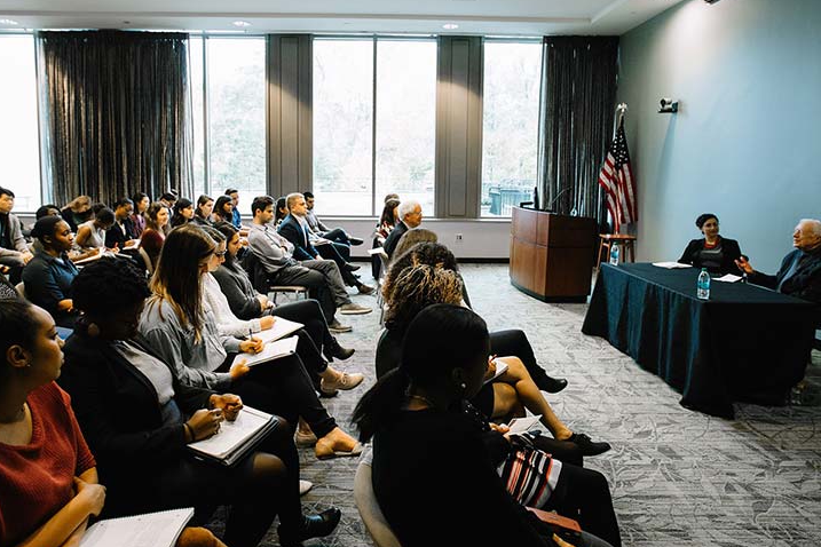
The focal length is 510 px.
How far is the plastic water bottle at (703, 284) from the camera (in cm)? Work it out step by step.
Opposite edges: (705, 268), (702, 299)
Physical span ≈ 21.5 cm
Apparent span = sqrt((705 - 702)^2 + (299 - 268)^2) = 31 px
Depth = focal length * physical span / apparent span = 510 * 21.5 / 31 = 353.7 cm
